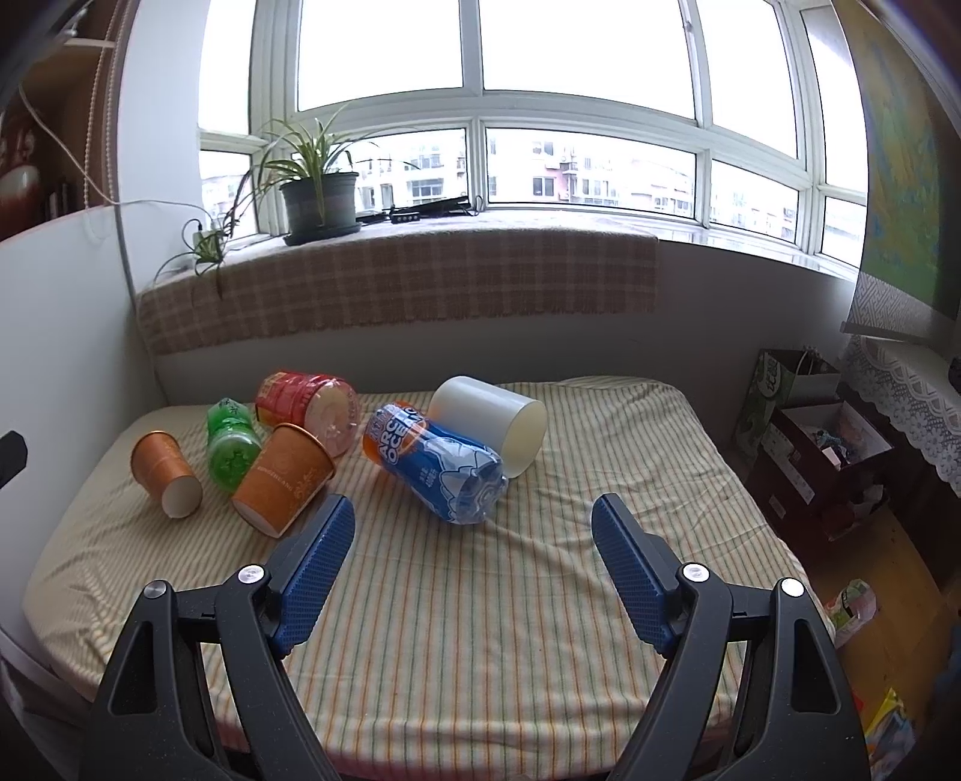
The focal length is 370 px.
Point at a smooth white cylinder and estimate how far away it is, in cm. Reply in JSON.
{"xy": [505, 421], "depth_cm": 29.5}
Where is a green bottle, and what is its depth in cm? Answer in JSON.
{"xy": [232, 437], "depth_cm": 29.1}
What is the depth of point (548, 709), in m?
0.153
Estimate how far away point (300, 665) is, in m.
0.174
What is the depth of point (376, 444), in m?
0.308
